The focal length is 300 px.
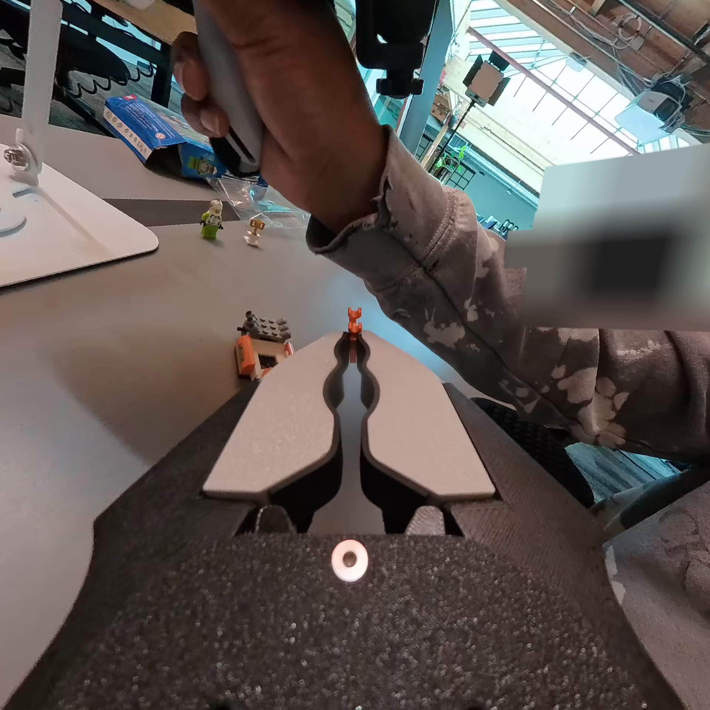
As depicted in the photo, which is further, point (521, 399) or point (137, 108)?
point (137, 108)

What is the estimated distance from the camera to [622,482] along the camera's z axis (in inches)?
92.79

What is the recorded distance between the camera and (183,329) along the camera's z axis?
23.2 centimetres

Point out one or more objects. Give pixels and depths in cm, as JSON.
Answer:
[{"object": "part-built car", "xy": [263, 351], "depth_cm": 25.0}, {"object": "bench", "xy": [115, 365], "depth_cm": 18.3}]

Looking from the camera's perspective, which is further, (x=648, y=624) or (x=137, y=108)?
(x=137, y=108)

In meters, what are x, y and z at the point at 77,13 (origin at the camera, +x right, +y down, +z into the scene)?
(-1.036, -1.278, 1.113)

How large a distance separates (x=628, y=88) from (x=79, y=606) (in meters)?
5.884

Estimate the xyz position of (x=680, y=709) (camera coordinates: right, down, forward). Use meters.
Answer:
(0.043, 0.047, 0.039)

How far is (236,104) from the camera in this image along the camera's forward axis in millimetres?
147

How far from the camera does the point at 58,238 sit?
0.226m

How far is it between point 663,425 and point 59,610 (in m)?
0.387

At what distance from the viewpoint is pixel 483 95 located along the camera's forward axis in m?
2.491

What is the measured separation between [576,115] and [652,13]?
1.410 metres

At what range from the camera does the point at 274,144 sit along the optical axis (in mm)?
157

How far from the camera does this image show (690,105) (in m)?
3.172

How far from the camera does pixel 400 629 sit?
0.137 feet

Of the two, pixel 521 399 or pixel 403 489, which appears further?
pixel 521 399

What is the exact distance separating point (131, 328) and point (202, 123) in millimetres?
138
